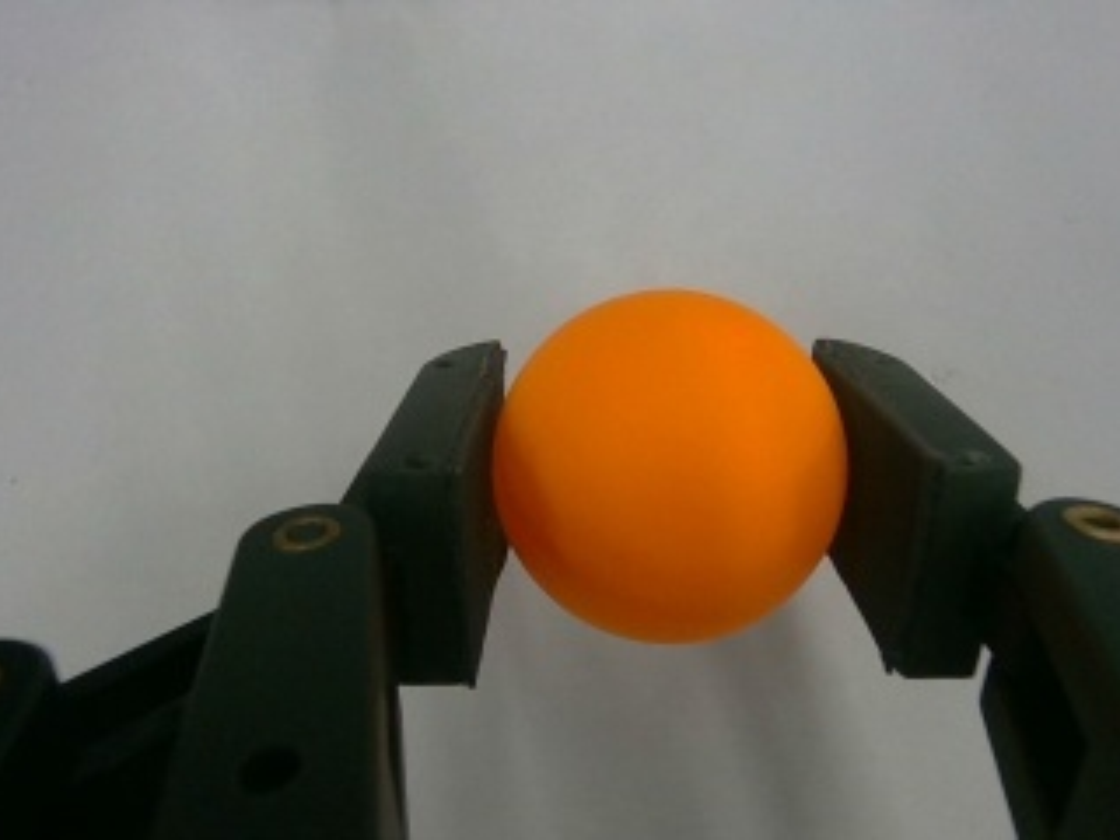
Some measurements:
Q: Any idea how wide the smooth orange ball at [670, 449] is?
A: 4.1 cm
